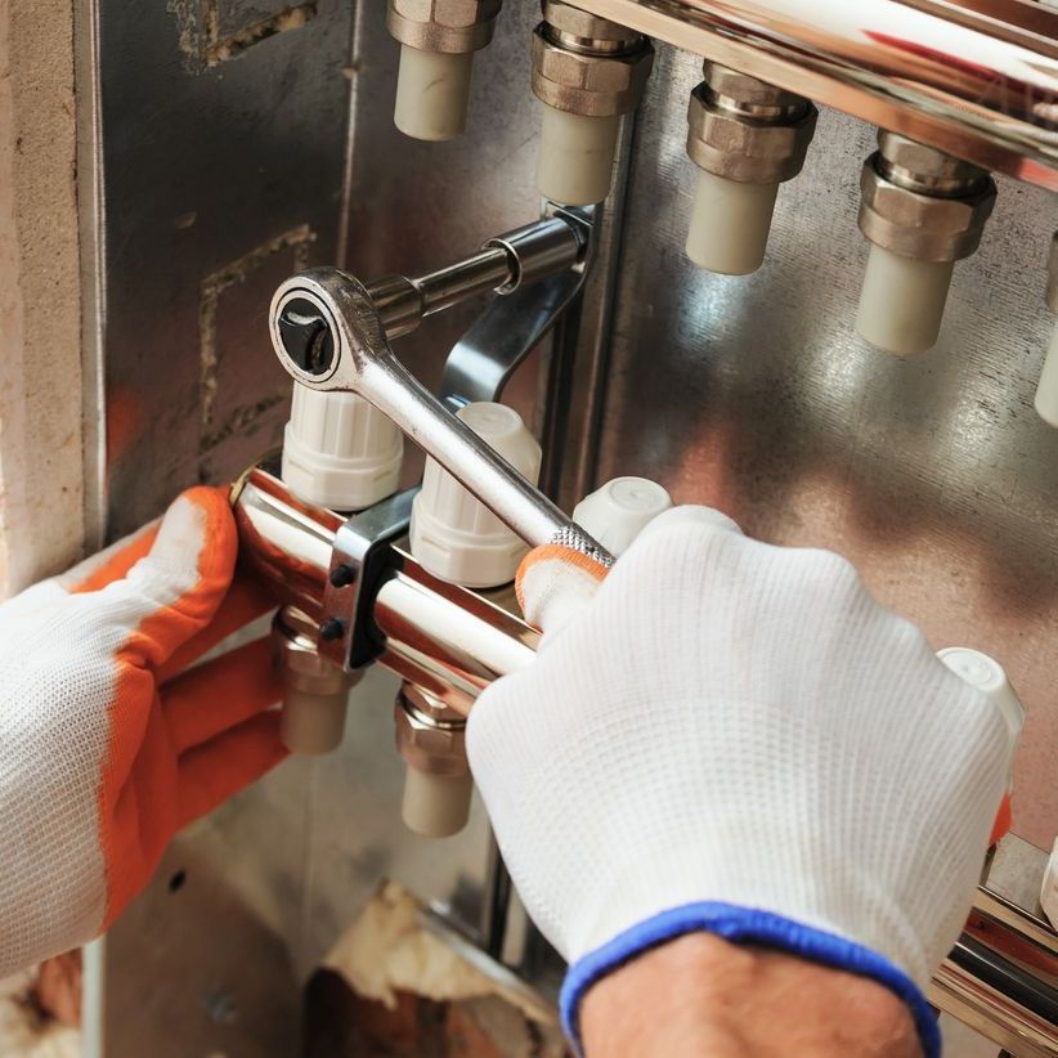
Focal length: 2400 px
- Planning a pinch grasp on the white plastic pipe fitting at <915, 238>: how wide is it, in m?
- around 0.029 m
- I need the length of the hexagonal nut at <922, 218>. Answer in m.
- around 0.031 m
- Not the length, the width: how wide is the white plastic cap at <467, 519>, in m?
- around 0.035 m
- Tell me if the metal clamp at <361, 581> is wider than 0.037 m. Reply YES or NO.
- NO
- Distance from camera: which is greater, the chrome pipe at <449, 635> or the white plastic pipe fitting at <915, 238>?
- the chrome pipe
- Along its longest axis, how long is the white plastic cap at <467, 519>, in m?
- around 0.054 m
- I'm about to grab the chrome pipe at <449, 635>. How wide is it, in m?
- around 0.032 m
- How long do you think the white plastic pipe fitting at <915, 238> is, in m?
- around 0.052 m
